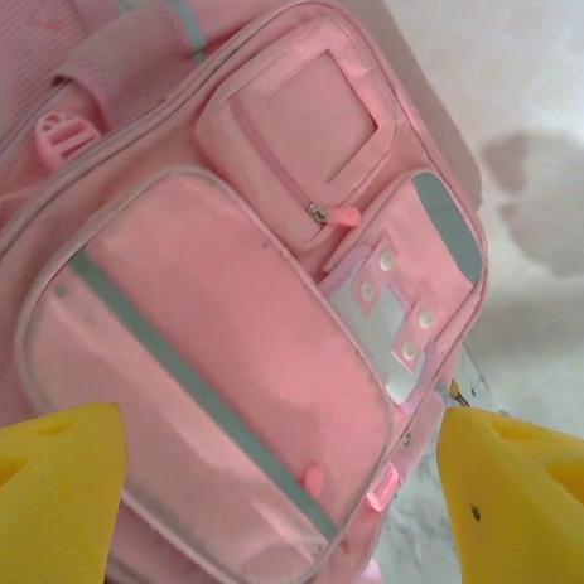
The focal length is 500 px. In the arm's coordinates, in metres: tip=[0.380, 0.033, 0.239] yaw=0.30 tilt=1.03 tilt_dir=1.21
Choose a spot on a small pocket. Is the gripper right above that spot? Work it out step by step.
Small pocket: pixel (298, 129)
Spot straight below the gripper: (14, 407)
Error right in the picture ≈ 0.143 m
Error up in the picture ≈ 0.176 m
Picture right, in the arm's axes = (cos(yaw), sin(yaw)) = (cos(0.30), sin(0.30)) = (0.955, 0.296)
Picture up, in the arm's axes = (-sin(yaw), cos(yaw)) = (-0.296, 0.955)
Move = error right × picture right + error up × picture up = 0.143 × (0.955, 0.296) + 0.176 × (-0.296, 0.955) = (0.084, 0.210) m
Goal = tip + move = (0.380, 0.033) + (0.084, 0.210) = (0.464, 0.243) m
Distance to move = √(0.084² + 0.210²) = 0.226 m
Lined up (within 0.02 m)? 0.226 ≥ 0.02, so no
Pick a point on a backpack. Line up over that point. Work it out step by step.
Backpack: pixel (213, 231)
Spot straight below the gripper: (14, 407)
Error right in the picture ≈ 0.078 m
Error up in the picture ≈ 0.089 m
Picture right, in the arm's axes = (cos(yaw), sin(yaw)) = (cos(0.30), sin(0.30)) = (0.955, 0.296)
Picture up, in the arm's axes = (-sin(yaw), cos(yaw)) = (-0.296, 0.955)
Move = error right × picture right + error up × picture up = 0.078 × (0.955, 0.296) + 0.089 × (-0.296, 0.955) = (0.048, 0.108) m
Goal = tip + move = (0.380, 0.033) + (0.048, 0.108) = (0.428, 0.141) m
Distance to move = √(0.048² + 0.108²) = 0.118 m
Lined up to begin with (within 0.02 m)? 0.118 ≥ 0.02, so no
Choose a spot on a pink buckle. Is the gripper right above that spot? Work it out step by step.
Pink buckle: pixel (66, 135)
Spot straight below the gripper: (14, 407)
Error right in the picture ≈ 0.014 m
Error up in the picture ≈ 0.138 m
Picture right, in the arm's axes = (cos(yaw), sin(yaw)) = (cos(0.30), sin(0.30)) = (0.955, 0.296)
Picture up, in the arm's axes = (-sin(yaw), cos(yaw)) = (-0.296, 0.955)
Move = error right × picture right + error up × picture up = 0.014 × (0.955, 0.296) + 0.138 × (-0.296, 0.955) = (-0.027, 0.136) m
Goal = tip + move = (0.380, 0.033) + (-0.027, 0.136) = (0.353, 0.169) m
Distance to move = √((-0.027)² + 0.136²) = 0.139 m
Lined up (within 0.02 m)? 0.139 ≥ 0.02, so no
